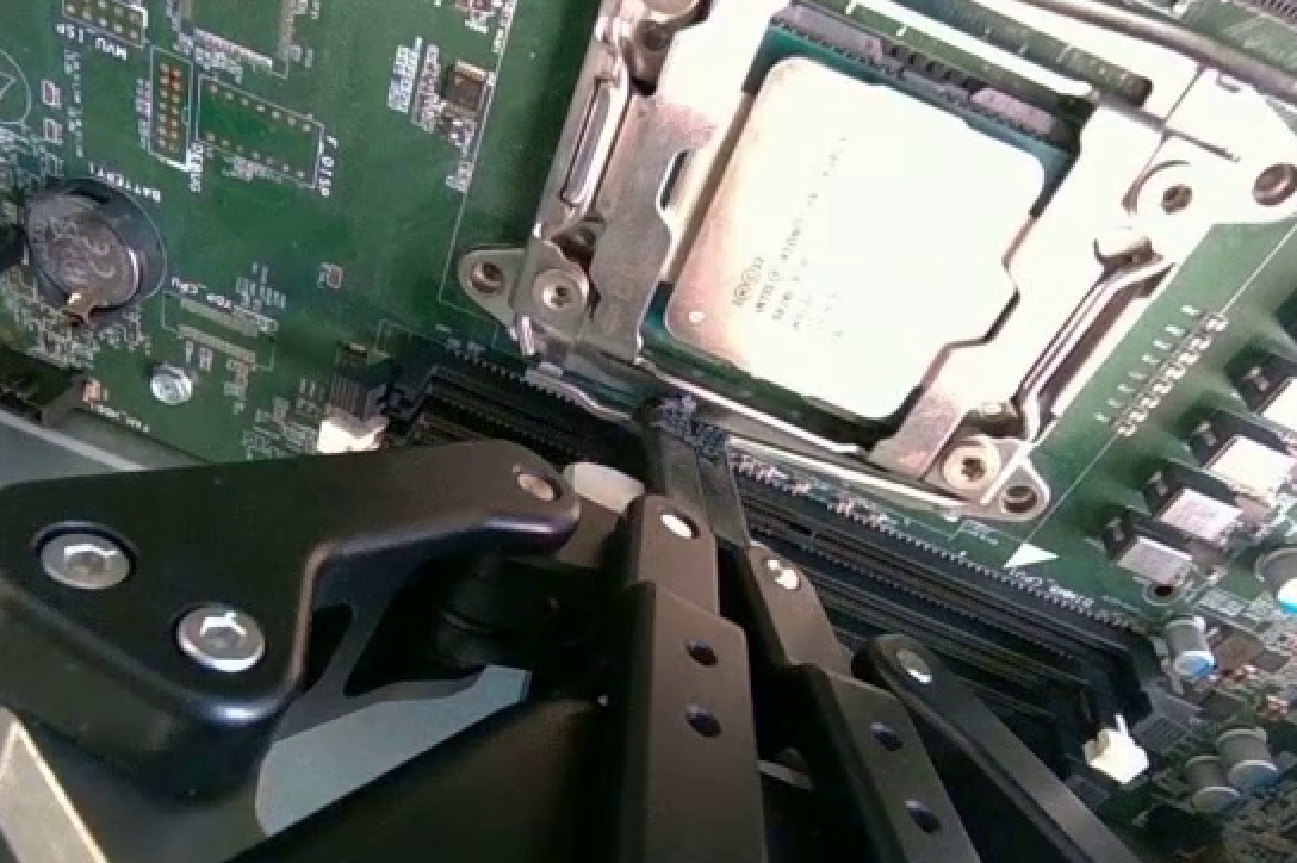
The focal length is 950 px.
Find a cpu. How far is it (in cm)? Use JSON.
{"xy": [866, 237], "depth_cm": 12.8}
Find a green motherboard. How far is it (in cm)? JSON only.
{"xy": [315, 215], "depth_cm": 15.2}
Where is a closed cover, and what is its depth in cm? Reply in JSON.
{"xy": [1136, 215], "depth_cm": 12.1}
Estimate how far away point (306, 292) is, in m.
0.161
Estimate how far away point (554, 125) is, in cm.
13.5
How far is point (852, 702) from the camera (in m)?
0.099
